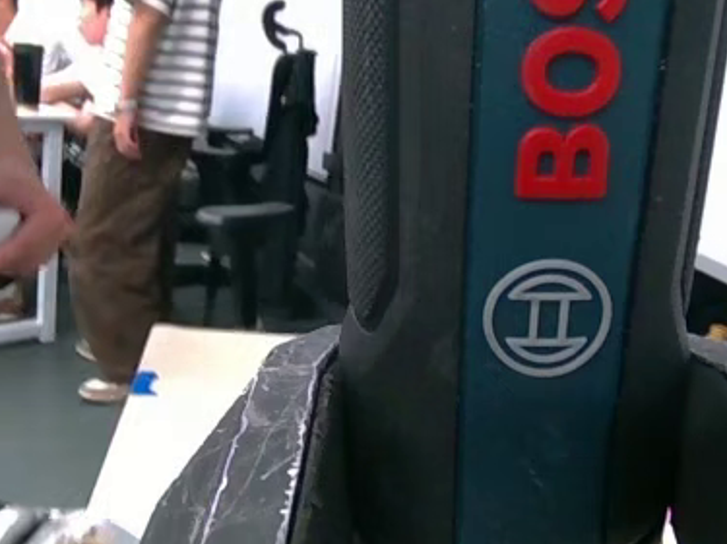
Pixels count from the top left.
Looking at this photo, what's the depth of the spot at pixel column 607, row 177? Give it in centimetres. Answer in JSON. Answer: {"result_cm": 6.4}
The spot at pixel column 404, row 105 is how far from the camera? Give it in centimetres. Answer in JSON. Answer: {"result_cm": 6.5}
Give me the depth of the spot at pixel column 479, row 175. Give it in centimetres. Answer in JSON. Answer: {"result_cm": 6.4}
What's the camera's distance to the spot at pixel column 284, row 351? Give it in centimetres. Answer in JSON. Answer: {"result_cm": 8.3}
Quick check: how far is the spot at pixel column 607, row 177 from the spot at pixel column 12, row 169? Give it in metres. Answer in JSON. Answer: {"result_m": 0.727}
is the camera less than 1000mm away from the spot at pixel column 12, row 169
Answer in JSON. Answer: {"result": true}
